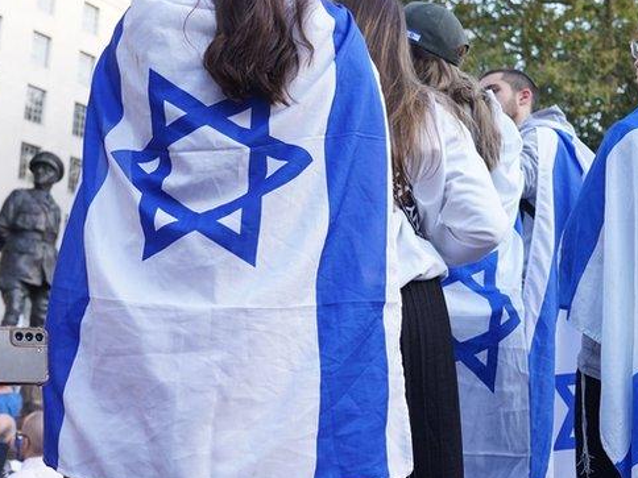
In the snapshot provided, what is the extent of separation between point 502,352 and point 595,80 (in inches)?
470

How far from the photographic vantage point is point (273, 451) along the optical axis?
1.97 m

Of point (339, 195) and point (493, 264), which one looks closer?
point (339, 195)

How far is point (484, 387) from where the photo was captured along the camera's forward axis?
3371 mm

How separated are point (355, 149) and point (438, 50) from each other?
119cm

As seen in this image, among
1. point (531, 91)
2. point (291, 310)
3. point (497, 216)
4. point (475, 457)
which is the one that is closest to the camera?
point (291, 310)

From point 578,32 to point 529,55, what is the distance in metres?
0.83

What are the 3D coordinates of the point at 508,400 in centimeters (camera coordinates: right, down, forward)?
(63, 54, 338)

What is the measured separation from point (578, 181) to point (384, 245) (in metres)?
2.13

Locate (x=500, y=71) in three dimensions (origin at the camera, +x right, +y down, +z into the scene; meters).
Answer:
(0.84, -0.78, 4.66)

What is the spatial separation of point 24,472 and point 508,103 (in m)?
2.91

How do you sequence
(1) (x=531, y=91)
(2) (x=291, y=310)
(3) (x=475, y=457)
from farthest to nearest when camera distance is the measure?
1. (1) (x=531, y=91)
2. (3) (x=475, y=457)
3. (2) (x=291, y=310)

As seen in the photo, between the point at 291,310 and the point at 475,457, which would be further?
the point at 475,457

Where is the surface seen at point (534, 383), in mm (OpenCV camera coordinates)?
(732, 493, 3433)

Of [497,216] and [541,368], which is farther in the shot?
[541,368]

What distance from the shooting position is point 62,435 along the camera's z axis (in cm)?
210

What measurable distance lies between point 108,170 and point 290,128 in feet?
1.40

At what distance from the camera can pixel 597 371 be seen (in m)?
3.11

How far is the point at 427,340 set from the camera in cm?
235

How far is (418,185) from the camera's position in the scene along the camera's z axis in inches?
101

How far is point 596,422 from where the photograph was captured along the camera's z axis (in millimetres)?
3072

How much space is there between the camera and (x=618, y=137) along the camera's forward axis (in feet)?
10.2

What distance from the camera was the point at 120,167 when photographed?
221 cm
